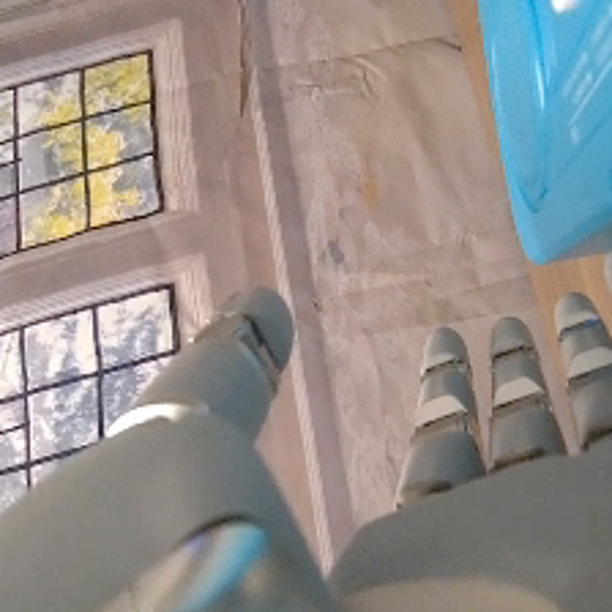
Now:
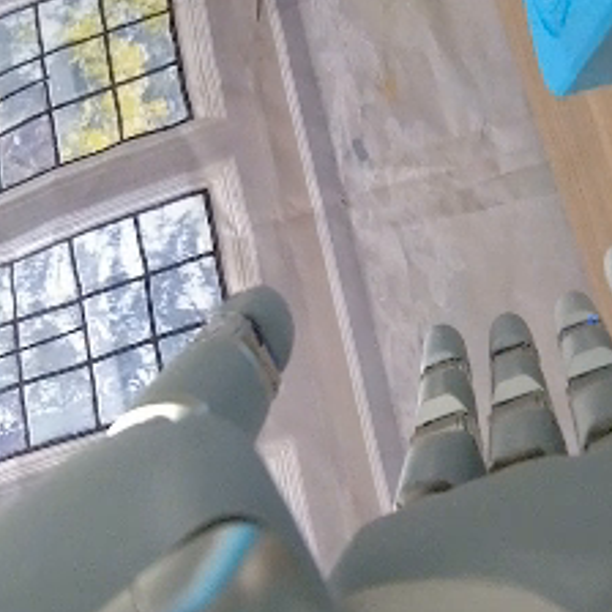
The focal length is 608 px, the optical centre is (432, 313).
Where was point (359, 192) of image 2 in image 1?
[332, 296]
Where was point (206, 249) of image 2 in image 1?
[166, 348]
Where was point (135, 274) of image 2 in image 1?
[87, 370]
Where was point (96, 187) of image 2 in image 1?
[56, 275]
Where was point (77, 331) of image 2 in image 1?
[18, 430]
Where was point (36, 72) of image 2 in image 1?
[8, 154]
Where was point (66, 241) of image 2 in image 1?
[18, 331]
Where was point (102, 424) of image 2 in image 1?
hidden
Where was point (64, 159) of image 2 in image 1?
[26, 244]
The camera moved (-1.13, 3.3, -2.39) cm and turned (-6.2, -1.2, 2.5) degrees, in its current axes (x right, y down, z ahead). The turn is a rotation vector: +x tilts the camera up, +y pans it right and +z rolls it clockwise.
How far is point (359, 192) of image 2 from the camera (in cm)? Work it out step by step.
In image 1: (332, 296)
Lens distortion: small, but non-square pixels can throw off triangulation
Estimated depth ≈ 52.9 cm
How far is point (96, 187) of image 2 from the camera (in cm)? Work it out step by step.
In image 1: (56, 275)
Lens distortion: small, but non-square pixels can throw off triangulation
Estimated depth ≈ 55.5 cm
